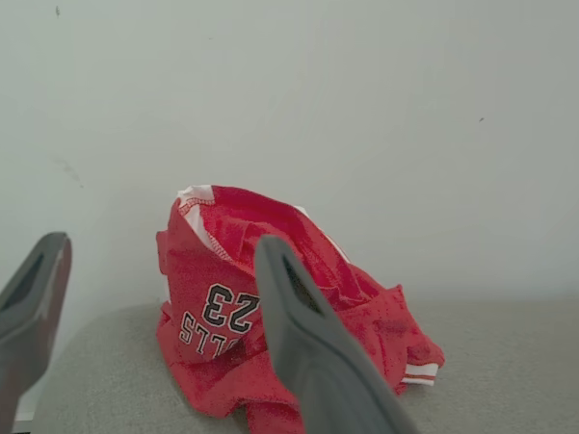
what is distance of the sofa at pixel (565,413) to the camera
41.0 cm

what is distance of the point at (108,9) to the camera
44.2 cm

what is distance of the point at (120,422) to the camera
31.2 cm

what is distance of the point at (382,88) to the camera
61.9 cm

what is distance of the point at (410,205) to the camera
72.1 cm

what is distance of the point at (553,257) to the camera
91.1 cm

